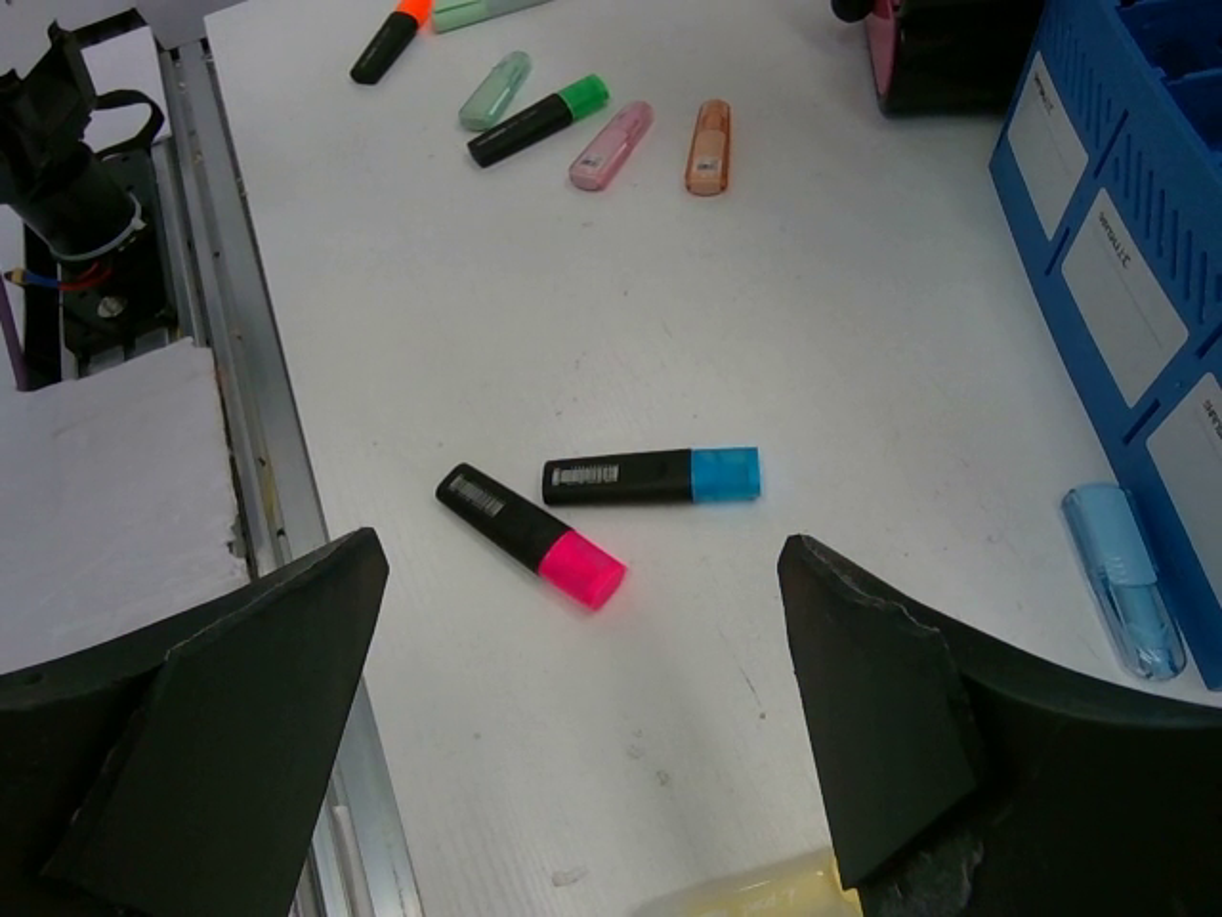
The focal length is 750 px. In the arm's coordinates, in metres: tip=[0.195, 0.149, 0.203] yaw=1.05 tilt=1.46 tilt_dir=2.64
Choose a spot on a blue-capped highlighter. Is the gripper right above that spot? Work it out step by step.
Blue-capped highlighter: at (1121, 574)
Going straight down, the gripper lands at: (645, 756)
Offset right in the image ≈ 0.200 m
Offset up in the image ≈ 0.065 m
Image right, in the arm's axes = (cos(yaw), sin(yaw)) = (cos(1.05), sin(1.05)) = (0.498, 0.867)
Image up, in the arm's axes = (-sin(yaw), cos(yaw)) = (-0.867, 0.498)
Move = offset right * image right + offset up * image up = 0.200 * (0.498, 0.867) + 0.065 * (-0.867, 0.498) = (0.043, 0.206) m
Target = tip + move = (0.195, 0.149) + (0.043, 0.206) = (0.238, 0.355) m
Length of the move = sqrt(0.043^2 + 0.206^2) = 0.210 m
Lined up (within 0.02 m)? 0.210 >= 0.02, so no
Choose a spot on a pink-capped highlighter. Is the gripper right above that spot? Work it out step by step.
Pink-capped highlighter: at (608, 151)
Going straight down, the gripper lands at: (645, 756)
Offset right in the image ≈ -0.017 m
Offset up in the image ≈ 0.372 m
Image right, in the arm's axes = (cos(yaw), sin(yaw)) = (cos(1.05), sin(1.05)) = (0.498, 0.867)
Image up, in the arm's axes = (-sin(yaw), cos(yaw)) = (-0.867, 0.498)
Move = offset right * image right + offset up * image up = -0.017 * (0.498, 0.867) + 0.372 * (-0.867, 0.498) = (-0.331, 0.171) m
Target = tip + move = (0.195, 0.149) + (-0.331, 0.171) = (-0.136, 0.320) m
Length of the move = sqrt((-0.331)^2 + 0.171^2) = 0.373 m
Lined up (within 0.02 m)? 0.373 >= 0.02, so no
